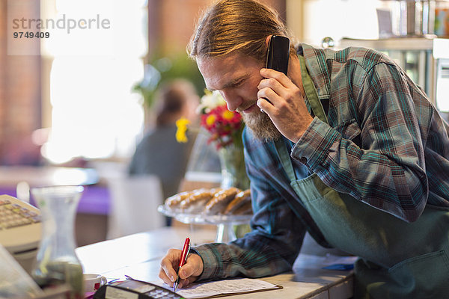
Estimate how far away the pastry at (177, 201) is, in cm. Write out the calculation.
Opposite edges: (164, 205), (189, 192)
Actual span: about 6.9 cm
Span in pixels = sqrt((189 - 164)^2 + (205 - 192)^2) = 28 px
Focal length: about 940 px
Distance from the camera = focal length * actual span / span in pixels = 940 * 6.9 / 28 = 231.6 cm
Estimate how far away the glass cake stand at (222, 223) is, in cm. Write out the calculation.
Opposite edges: (158, 211), (250, 222)
Actual span: about 21.8 cm
Span in pixels = sqrt((250 - 158)^2 + (222 - 211)^2) = 93 px
Distance from the camera = focal length * actual span / span in pixels = 940 * 21.8 / 93 = 220.3 cm
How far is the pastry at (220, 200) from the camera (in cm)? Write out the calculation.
Opposite edges: (232, 187), (210, 213)
Actual span: about 8.1 cm
Span in pixels = sqrt((232 - 210)^2 + (213 - 187)^2) = 34 px
Distance from the camera = focal length * actual span / span in pixels = 940 * 8.1 / 34 = 223.9 cm
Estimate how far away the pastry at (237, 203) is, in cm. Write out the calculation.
Opposite edges: (224, 210), (251, 210)
Actual span: about 6.4 cm
Span in pixels = 251 - 224 = 27 px
Distance from the camera = focal length * actual span / span in pixels = 940 * 6.4 / 27 = 222.8 cm
